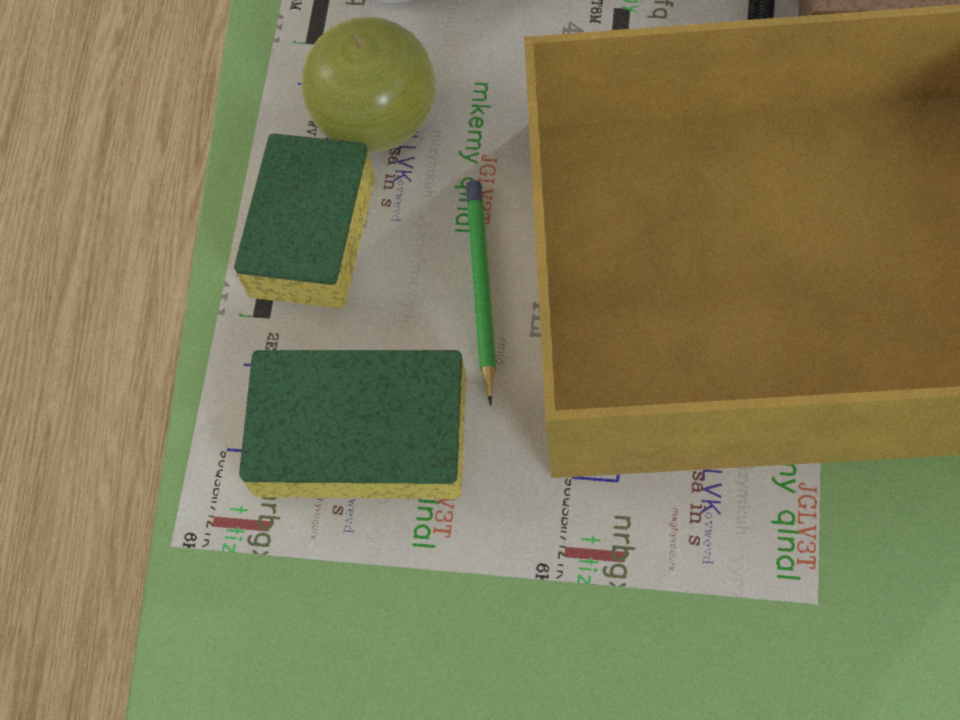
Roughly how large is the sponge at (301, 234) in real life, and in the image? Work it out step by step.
Actual span ≈ 9.6 cm
Edge pixels: (286, 301), (323, 139)
Apparent span = √((323 − 286)² + (301 − 139)²) = 166 px
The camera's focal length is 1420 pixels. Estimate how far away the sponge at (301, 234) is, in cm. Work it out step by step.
Distance = focal length × actual span / apparent span = 1420 × 9.6 / 166 = 82.1 cm
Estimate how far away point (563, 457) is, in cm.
73.6
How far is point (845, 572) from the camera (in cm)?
73.4
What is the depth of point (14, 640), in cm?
153.3
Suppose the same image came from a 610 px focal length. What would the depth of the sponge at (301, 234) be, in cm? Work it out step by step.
Distance = focal length × actual span / apparent span = 610 × 9.6 / 166 = 35.3 cm
